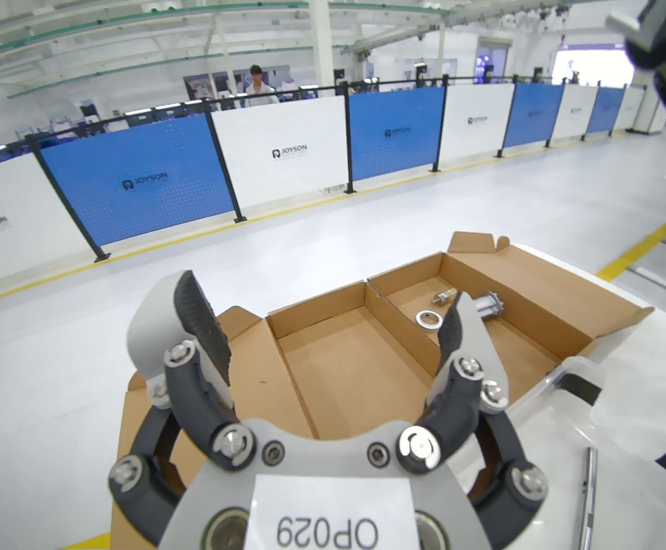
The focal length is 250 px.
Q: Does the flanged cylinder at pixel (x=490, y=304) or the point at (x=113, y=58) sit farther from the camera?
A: The point at (x=113, y=58) is the more distant one.
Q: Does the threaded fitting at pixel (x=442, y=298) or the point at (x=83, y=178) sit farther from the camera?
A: The point at (x=83, y=178) is the more distant one.
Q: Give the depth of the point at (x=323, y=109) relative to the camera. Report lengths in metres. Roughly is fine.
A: Roughly 2.60 metres from the viewpoint.
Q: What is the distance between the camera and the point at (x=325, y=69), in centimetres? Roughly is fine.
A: Looks like 260 centimetres.
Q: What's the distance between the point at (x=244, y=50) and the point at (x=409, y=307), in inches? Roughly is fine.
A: It comes to 187 inches.
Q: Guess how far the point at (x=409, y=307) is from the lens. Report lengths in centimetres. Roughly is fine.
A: Somewhere near 53 centimetres.
